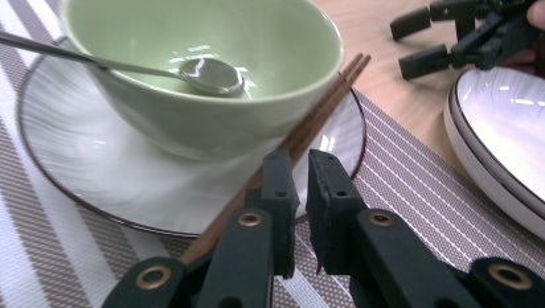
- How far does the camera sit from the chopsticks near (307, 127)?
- approximately 153 mm
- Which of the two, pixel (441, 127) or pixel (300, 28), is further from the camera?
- pixel (441, 127)
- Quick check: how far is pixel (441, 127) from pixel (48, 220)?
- approximately 281 mm
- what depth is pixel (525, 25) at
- approximately 236 mm
